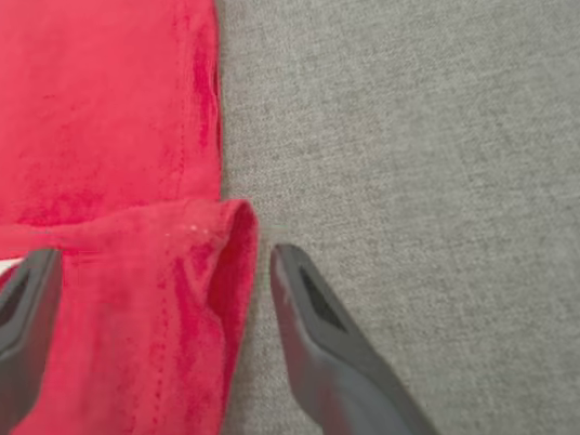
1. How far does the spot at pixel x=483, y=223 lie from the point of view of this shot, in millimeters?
Approximately 137 millimeters.
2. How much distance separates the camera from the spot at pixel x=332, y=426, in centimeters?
Approximately 7.9 centimeters.
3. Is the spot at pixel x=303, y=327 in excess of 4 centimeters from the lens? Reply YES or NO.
YES.
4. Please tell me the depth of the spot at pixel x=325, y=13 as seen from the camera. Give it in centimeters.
Approximately 18.3 centimeters.
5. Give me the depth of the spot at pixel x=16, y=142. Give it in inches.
Approximately 6.7 inches.
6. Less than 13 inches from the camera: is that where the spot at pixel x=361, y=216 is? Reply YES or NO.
YES.
